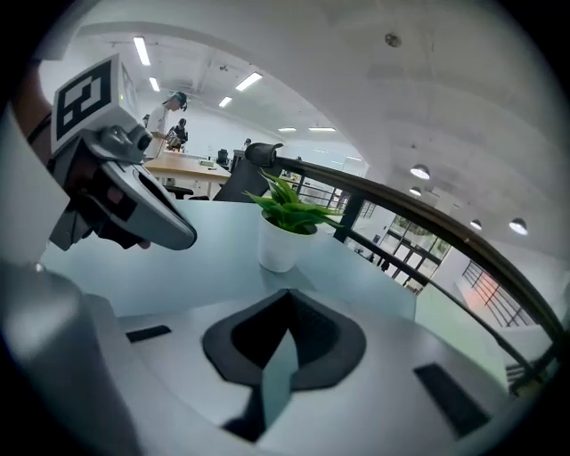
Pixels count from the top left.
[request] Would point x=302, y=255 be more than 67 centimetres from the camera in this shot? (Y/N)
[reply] N
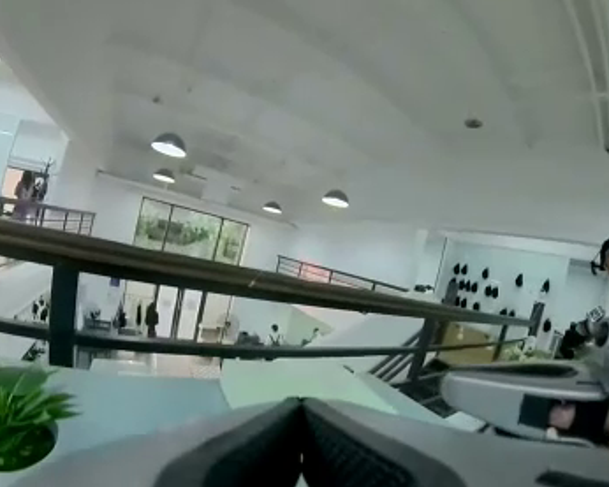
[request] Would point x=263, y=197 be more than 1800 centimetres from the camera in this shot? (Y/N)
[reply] N
